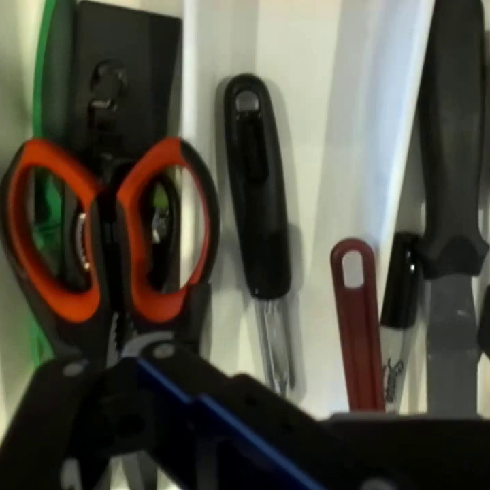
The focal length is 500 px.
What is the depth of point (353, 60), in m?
0.221
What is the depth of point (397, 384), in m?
0.282
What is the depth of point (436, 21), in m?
0.199
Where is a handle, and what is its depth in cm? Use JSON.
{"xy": [452, 247], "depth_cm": 23.4}
